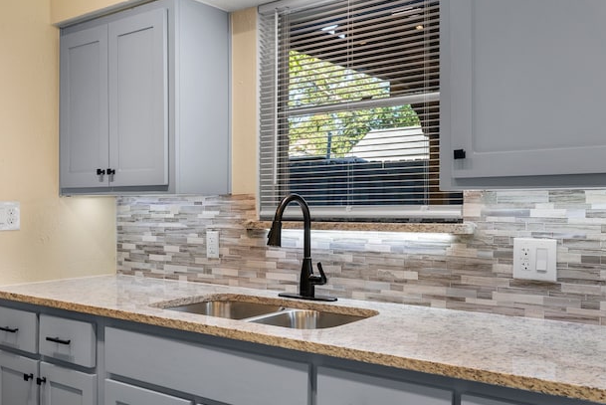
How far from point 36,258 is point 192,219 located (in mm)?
741

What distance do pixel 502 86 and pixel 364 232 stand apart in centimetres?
84

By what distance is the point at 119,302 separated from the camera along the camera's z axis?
7.40ft

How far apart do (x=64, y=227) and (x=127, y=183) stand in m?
0.56

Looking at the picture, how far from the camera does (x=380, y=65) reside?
7.59 feet

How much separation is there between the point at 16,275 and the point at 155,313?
1.09 m

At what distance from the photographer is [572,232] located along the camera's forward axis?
6.10ft

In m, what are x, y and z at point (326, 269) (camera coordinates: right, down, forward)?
(0.09, 0.26, 2.40)

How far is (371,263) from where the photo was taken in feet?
7.52

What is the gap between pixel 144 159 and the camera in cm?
255

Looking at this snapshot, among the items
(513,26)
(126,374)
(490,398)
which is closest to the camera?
(490,398)

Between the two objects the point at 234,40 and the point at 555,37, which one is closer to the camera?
the point at 555,37

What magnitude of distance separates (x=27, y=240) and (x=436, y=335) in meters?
1.98

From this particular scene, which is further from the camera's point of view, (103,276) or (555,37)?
(103,276)

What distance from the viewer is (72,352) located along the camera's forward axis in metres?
2.28

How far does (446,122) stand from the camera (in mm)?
1747

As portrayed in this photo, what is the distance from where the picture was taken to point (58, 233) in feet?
9.58

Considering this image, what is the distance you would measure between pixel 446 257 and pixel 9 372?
186 centimetres

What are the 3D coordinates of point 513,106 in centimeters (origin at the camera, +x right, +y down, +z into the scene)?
(56, -25, 162)

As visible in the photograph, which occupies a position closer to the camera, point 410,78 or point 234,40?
point 410,78

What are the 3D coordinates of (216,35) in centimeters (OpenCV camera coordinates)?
(-38, -73, 267)

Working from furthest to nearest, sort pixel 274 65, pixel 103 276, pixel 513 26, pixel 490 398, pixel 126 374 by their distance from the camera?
pixel 103 276 > pixel 274 65 > pixel 126 374 > pixel 513 26 > pixel 490 398

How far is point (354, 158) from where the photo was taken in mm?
2385
